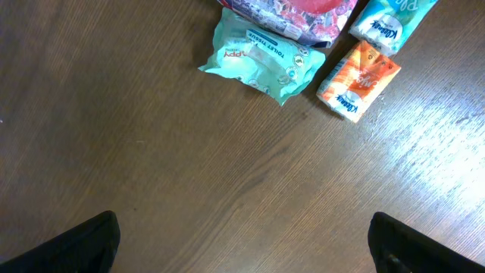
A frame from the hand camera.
How far is it, along the gripper's heading, from the fingertips to the green wipes pack at column 256, row 58 in mm? Format: JSON
=> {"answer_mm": 196}
is it lined up with the green wipes pack at column 256, row 58 within 29 mm or not
Format: JSON
=> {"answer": false}
